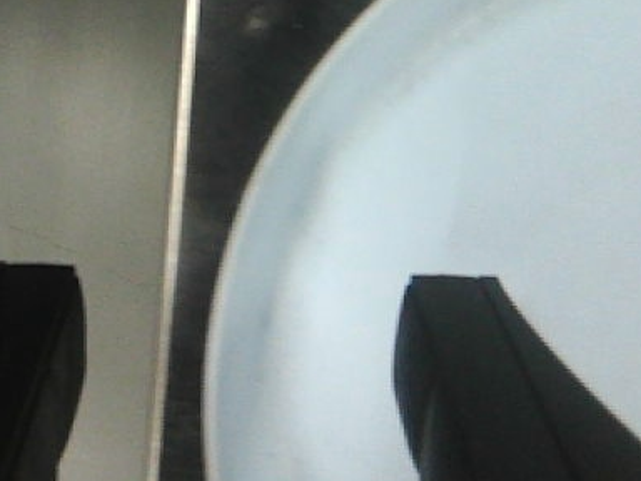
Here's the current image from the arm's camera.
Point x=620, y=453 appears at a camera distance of 3.3 inches.
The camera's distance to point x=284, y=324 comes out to 6.1 inches.
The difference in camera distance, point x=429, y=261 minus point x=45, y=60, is -32.3 inches.
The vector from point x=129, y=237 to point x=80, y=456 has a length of 10.2 inches.
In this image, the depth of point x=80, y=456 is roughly 38.5 inches.
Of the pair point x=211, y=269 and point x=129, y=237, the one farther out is point x=129, y=237.
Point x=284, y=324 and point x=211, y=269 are 0.7 inches apart.
